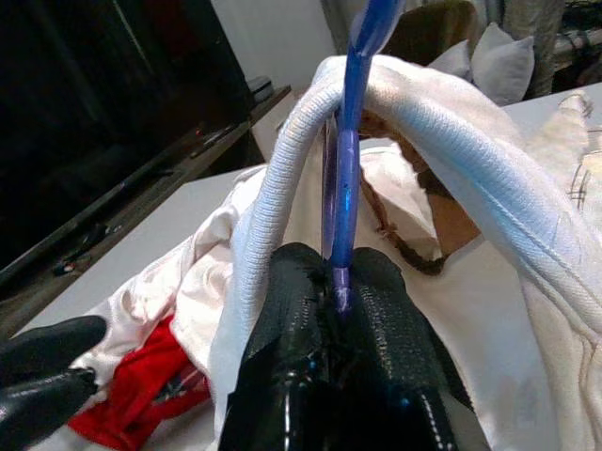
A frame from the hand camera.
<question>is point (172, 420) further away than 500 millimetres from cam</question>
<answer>Nope.</answer>
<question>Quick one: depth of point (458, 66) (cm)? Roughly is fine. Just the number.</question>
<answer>109</answer>
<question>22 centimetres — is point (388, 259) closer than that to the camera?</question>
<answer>Yep.</answer>
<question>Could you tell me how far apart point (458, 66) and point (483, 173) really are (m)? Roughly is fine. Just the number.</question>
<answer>1.17</answer>
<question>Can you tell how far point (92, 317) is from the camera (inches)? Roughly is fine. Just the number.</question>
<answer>9</answer>
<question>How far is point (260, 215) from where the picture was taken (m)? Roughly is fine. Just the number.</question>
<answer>0.10</answer>
